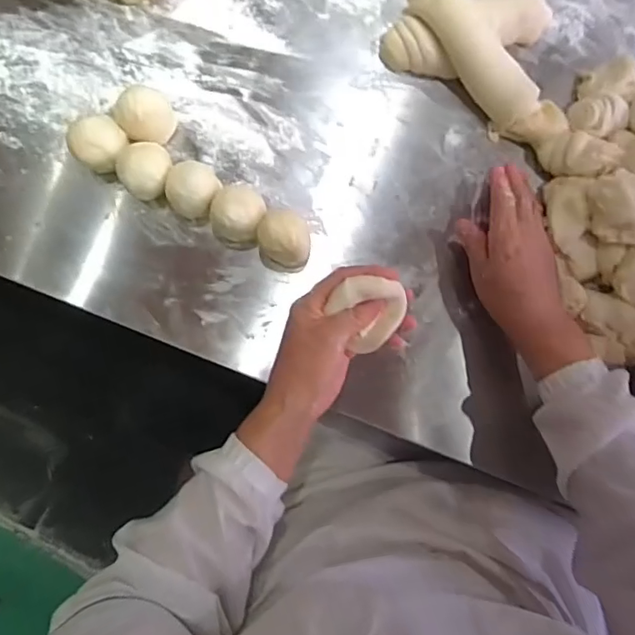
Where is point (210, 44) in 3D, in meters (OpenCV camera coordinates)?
(-0.118, -0.300, 0.582)

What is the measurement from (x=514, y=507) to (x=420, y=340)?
191 mm

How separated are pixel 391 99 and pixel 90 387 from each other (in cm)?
104.4

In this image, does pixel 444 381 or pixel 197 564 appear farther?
pixel 444 381

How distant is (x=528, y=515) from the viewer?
20.75 inches

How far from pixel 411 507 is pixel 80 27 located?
61.9 centimetres

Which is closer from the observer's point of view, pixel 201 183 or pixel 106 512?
pixel 201 183

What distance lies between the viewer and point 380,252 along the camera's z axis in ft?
1.827

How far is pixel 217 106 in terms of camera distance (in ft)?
1.882

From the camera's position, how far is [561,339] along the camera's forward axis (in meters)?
0.468

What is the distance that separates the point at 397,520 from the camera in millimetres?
515

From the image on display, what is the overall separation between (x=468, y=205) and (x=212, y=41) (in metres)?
0.333

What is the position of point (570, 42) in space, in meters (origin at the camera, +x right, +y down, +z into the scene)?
(0.285, -0.310, 0.598)

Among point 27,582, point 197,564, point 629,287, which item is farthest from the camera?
point 27,582

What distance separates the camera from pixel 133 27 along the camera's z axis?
0.581m

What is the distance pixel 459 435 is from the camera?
0.540 metres

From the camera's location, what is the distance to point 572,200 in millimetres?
517

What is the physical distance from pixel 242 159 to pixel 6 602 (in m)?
0.949

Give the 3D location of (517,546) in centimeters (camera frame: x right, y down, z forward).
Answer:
(19.9, 22.7, 52.6)

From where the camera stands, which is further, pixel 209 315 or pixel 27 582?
pixel 27 582

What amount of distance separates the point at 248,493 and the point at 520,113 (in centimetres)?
45.5

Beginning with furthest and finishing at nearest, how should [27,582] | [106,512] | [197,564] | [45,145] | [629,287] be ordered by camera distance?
[106,512], [27,582], [45,145], [629,287], [197,564]

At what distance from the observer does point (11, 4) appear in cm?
58.3
